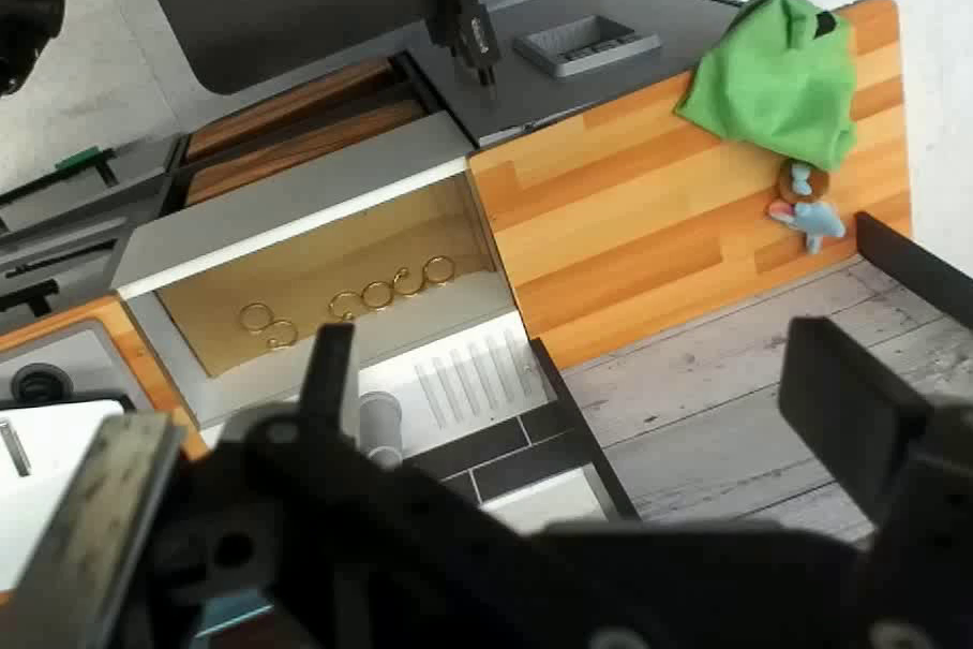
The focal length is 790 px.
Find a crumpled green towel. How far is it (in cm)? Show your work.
Location: (772, 87)
Endpoints: (755, 146), (821, 9)
Apparent size = √((821 − 755)² + (146 − 9)²) = 152 px
True size ≈ 13.9 cm
Distance from the camera = focal length × true size / apparent size = 790 × 13.9 / 152 = 72.2 cm
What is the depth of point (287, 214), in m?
0.765
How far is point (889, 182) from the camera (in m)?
0.838
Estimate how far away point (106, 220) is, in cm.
95.4
